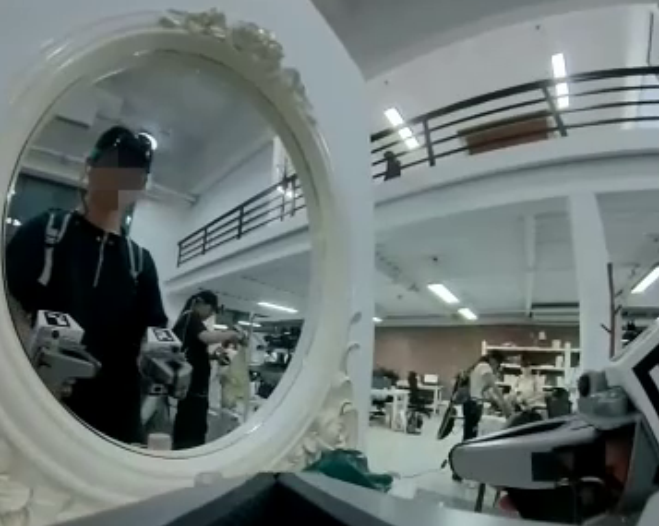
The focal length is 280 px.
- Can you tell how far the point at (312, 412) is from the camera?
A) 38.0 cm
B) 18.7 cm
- A
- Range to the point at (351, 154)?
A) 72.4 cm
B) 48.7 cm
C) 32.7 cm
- A
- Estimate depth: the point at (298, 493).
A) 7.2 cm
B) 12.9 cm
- A
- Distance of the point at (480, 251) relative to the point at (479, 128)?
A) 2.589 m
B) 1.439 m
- B
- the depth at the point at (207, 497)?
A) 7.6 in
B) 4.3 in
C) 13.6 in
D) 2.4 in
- D
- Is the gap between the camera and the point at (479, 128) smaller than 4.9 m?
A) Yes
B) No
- A
